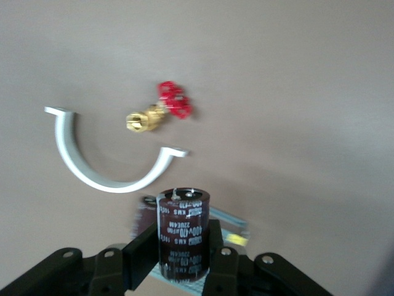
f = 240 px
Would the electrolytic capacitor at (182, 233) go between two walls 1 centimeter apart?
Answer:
Nope
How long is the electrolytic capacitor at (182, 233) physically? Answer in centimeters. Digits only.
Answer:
5.1
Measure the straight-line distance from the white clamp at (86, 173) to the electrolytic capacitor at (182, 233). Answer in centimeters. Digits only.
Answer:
26.6
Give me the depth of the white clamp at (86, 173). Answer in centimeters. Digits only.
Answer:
34.2
